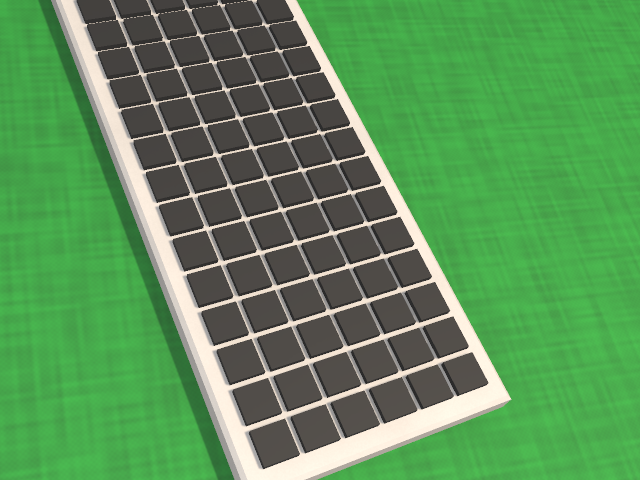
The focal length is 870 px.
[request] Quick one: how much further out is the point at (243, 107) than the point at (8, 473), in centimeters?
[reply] Looks like 9.9cm.
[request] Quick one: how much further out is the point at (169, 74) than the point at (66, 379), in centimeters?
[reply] Looks like 7.5cm.
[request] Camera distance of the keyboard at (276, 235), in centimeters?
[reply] 40.6cm or so.
